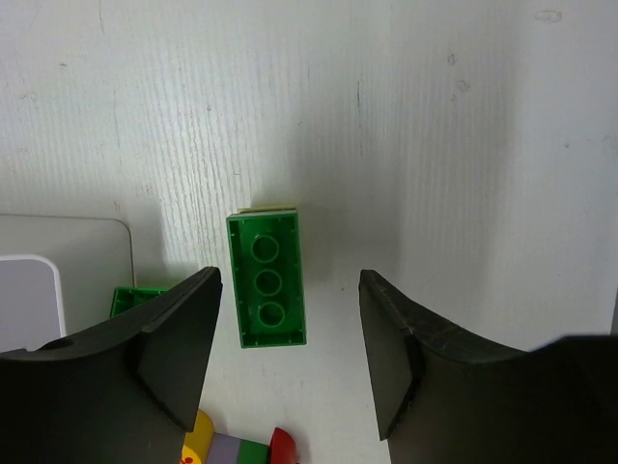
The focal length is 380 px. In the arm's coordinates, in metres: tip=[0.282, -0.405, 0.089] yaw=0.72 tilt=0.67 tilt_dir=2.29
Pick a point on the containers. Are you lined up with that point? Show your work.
Containers: pixel (30, 291)
Spot straight below the gripper: (290, 260)
Offset right in the picture ≈ -0.161 m
Offset up in the picture ≈ -0.034 m
Picture right, in the arm's axes = (cos(yaw), sin(yaw)) = (cos(0.72), sin(0.72)) = (0.752, 0.659)
Picture up, in the arm's axes = (-sin(yaw), cos(yaw)) = (-0.659, 0.752)
Move = offset right × picture right + offset up × picture up = -0.161 × (0.752, 0.659) + (-0.034) × (-0.659, 0.752) = (-0.099, -0.132) m
Goal = tip + move = (0.282, -0.405) + (-0.099, -0.132) = (0.183, -0.537) m
Length of the move = √((-0.099)² + (-0.132)²) = 0.165 m
Lined up (within 0.02 m)? 0.165 ≥ 0.02, so no
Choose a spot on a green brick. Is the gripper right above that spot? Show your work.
Green brick: pixel (267, 293)
Spot straight below the gripper: (290, 260)
Offset right in the picture ≈ -0.010 m
Offset up in the picture ≈ -0.015 m
Picture right, in the arm's axes = (cos(yaw), sin(yaw)) = (cos(0.72), sin(0.72)) = (0.752, 0.659)
Picture up, in the arm's axes = (-sin(yaw), cos(yaw)) = (-0.659, 0.752)
Move = offset right × picture right + offset up × picture up = -0.010 × (0.752, 0.659) + (-0.015) × (-0.659, 0.752) = (0.002, -0.018) m
Goal = tip + move = (0.282, -0.405) + (0.002, -0.018) = (0.284, -0.423) m
Length of the move = √(0.002² + (-0.018)²) = 0.018 m
Lined up (within 0.02 m)? 0.018 < 0.02, so yes
